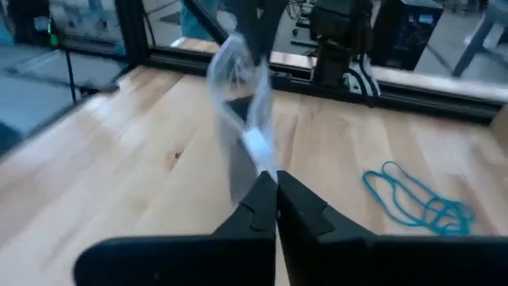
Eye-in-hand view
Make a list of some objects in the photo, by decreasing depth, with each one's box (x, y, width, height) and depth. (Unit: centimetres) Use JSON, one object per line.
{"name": "black computer tower", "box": [371, 0, 72, 71], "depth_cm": 164.7}
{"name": "teal string", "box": [362, 161, 113, 74], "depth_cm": 26.7}

